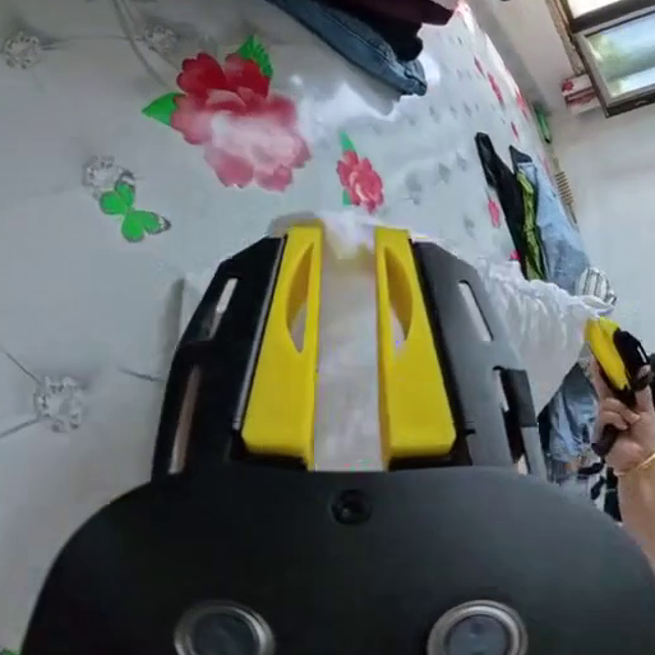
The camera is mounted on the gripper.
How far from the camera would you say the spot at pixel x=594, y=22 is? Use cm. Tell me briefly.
Roughly 126.6 cm from the viewpoint.
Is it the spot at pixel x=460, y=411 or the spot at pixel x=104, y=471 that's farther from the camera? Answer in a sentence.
That's the spot at pixel x=104, y=471.
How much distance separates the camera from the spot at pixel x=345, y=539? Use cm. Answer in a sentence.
Its depth is about 5.3 cm.
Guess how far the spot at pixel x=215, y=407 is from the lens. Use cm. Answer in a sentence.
It's about 7.4 cm away.
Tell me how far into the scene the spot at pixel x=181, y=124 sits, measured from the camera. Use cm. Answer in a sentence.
It's roughly 26.2 cm from the lens.
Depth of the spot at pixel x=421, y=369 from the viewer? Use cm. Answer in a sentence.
I'd estimate 7.9 cm.
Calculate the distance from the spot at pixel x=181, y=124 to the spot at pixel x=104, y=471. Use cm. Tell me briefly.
Around 27.8 cm.
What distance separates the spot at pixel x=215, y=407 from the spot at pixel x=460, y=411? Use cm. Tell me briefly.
Approximately 5.0 cm.
